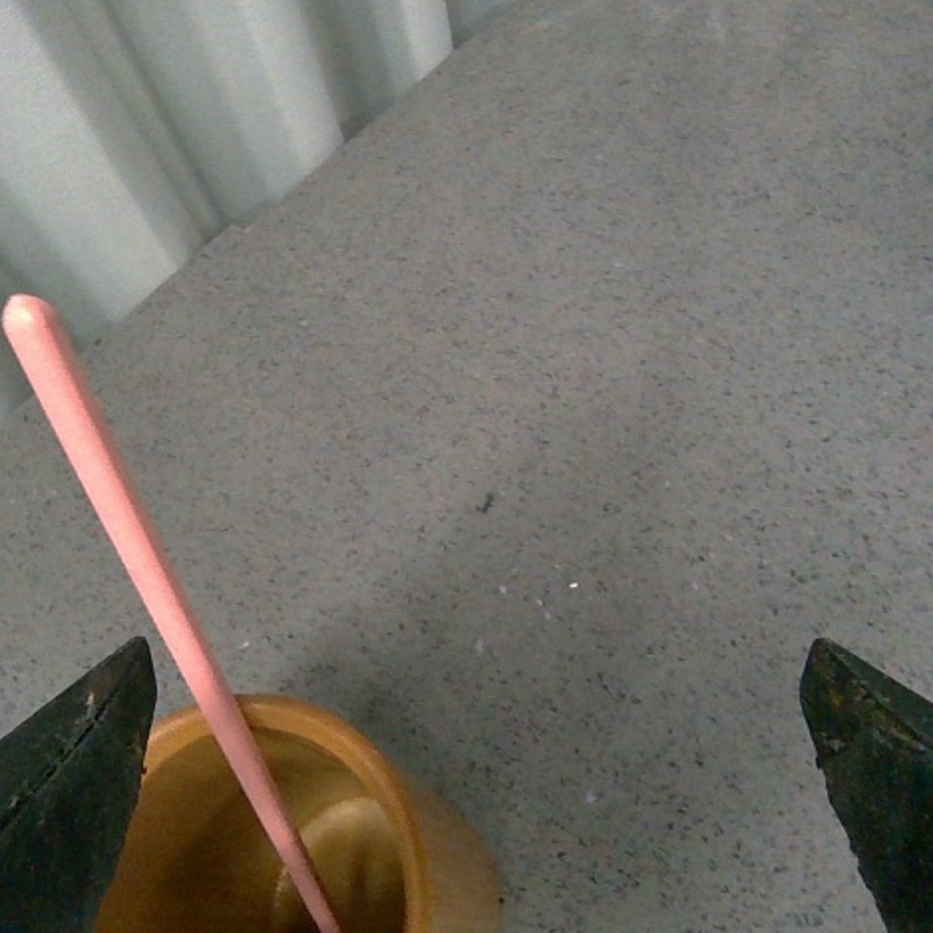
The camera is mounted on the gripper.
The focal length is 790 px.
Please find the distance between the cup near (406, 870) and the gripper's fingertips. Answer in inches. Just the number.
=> 2.9
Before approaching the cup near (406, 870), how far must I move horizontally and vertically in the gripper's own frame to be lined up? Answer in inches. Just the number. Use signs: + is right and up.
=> [-0.2, -2.8]
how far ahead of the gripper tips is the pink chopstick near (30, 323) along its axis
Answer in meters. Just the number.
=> 0.045
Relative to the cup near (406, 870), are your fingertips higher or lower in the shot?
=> higher
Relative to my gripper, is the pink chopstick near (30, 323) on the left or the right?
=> left
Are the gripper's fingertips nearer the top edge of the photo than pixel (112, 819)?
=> yes
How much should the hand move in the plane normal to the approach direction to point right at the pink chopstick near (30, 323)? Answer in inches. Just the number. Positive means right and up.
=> [-2.6, 1.1]
